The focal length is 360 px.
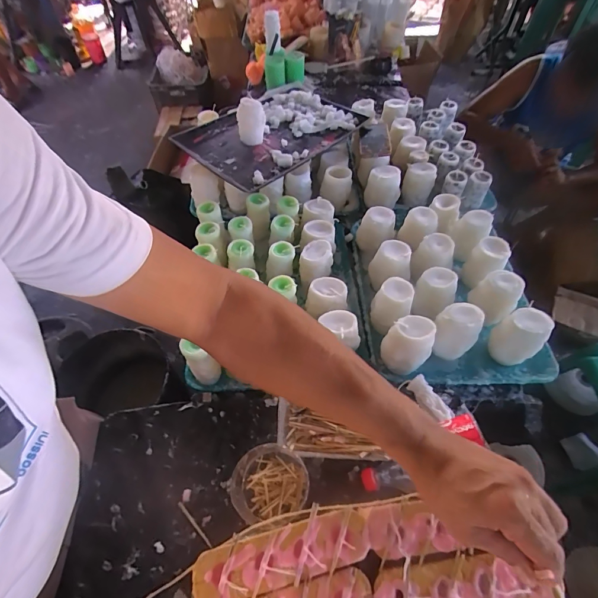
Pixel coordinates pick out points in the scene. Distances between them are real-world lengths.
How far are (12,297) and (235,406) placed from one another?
16.81 inches

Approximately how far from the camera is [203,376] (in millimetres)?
651

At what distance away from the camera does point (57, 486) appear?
1.122 feet

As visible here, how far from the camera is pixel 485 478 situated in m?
0.29

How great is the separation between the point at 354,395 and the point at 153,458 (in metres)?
0.40

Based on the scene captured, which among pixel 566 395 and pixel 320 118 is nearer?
pixel 320 118

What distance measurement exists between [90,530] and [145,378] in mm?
726

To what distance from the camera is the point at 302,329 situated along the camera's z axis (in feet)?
1.12

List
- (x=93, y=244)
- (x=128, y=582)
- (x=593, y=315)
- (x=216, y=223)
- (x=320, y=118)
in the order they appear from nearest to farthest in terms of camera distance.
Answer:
(x=93, y=244)
(x=128, y=582)
(x=216, y=223)
(x=320, y=118)
(x=593, y=315)

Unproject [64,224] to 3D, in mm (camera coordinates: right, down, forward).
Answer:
(-151, -48, 233)

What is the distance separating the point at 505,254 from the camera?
27.97 inches

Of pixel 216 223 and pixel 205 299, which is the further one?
pixel 216 223

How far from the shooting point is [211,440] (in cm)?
58.7

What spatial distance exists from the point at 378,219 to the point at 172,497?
25.24 inches

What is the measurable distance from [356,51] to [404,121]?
62.5 cm

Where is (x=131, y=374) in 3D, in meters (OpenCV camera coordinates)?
(-0.553, 0.249, 1.194)

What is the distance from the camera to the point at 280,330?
13.22 inches

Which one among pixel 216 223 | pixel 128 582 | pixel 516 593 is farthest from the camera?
pixel 216 223

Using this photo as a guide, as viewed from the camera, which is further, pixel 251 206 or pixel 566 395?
pixel 566 395

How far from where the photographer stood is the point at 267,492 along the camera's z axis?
51.5 cm

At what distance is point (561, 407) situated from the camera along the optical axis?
134.2 centimetres

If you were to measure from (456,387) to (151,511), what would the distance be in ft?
1.80

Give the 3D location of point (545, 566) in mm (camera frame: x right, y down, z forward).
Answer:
(179, 195, 262)
